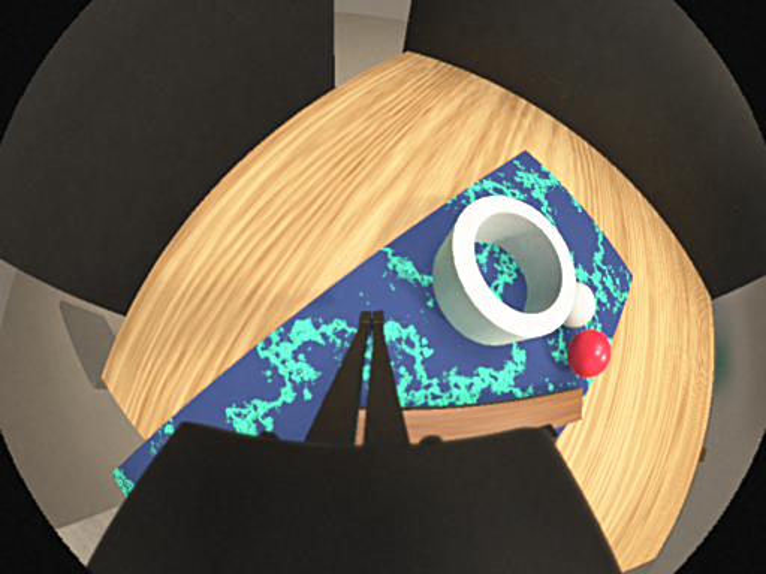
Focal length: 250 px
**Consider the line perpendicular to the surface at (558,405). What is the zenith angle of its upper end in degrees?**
0 deg

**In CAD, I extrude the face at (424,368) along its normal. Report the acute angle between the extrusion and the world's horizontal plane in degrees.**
90 deg

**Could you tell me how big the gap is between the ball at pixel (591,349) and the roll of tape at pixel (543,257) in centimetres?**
4 centimeters

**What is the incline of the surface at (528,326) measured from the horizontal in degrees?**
0 deg

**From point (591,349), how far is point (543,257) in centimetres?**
8 centimeters

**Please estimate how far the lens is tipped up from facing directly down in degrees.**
19 deg

